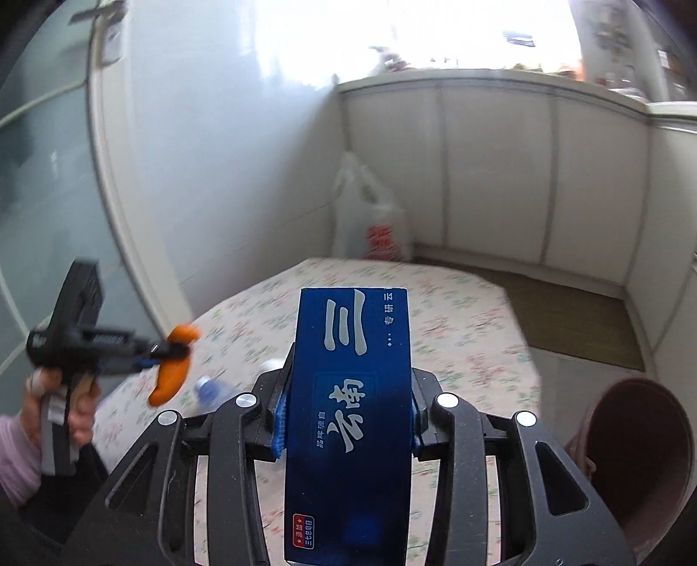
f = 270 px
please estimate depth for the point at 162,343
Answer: Approximately 22.2 cm
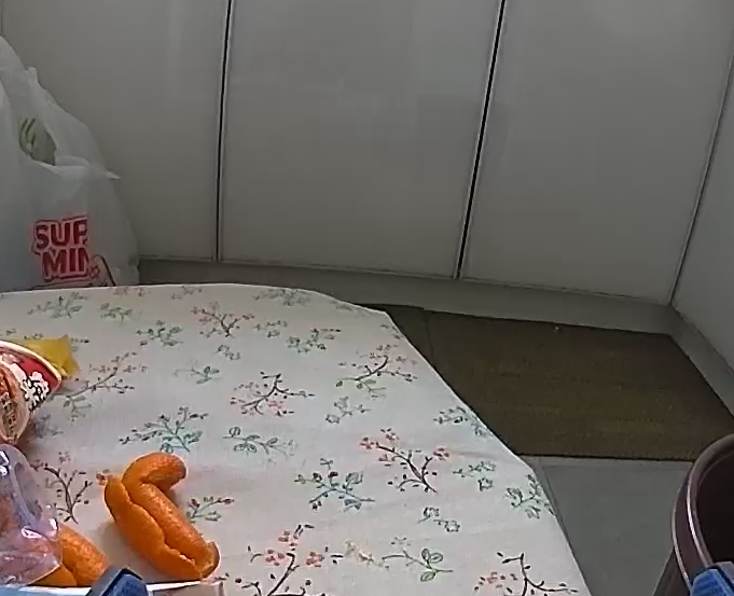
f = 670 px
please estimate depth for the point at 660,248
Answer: Approximately 108.7 cm
